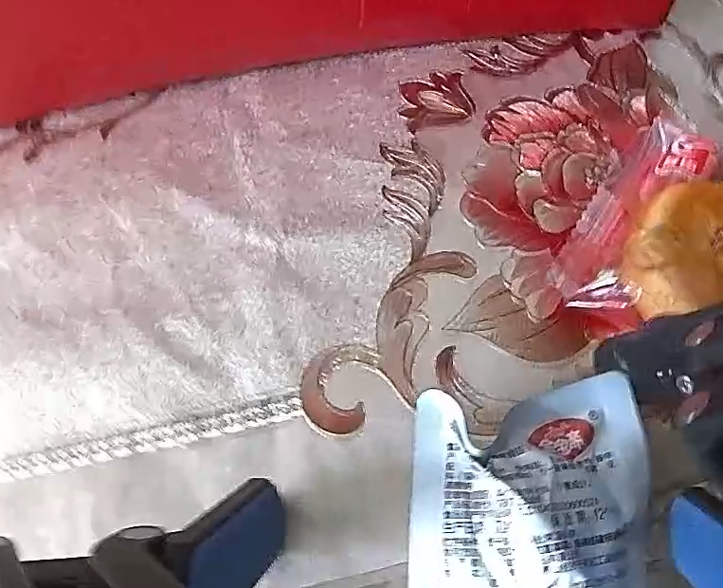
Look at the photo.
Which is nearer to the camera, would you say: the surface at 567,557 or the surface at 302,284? the surface at 567,557
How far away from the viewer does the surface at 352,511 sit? 0.151 m
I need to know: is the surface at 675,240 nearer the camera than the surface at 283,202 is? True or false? true
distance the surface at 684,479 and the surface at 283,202 0.126 m
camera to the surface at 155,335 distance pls 0.173 m
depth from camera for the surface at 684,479 0.151 m
